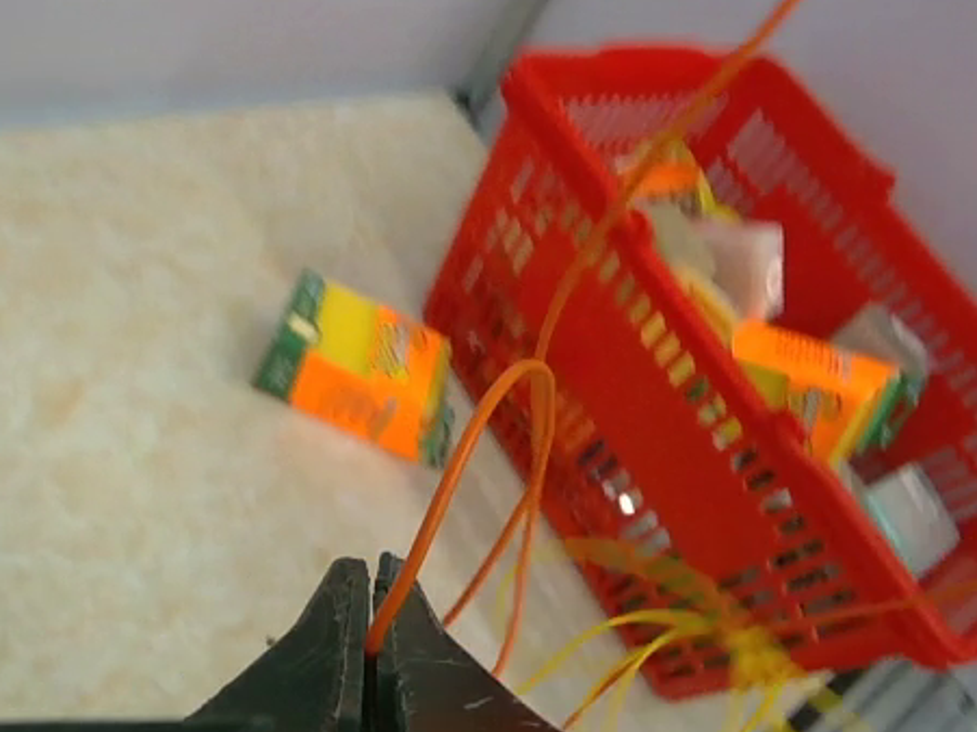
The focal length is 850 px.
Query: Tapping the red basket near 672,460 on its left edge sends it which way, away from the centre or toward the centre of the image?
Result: Away from the centre
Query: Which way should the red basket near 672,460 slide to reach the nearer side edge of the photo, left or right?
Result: Right
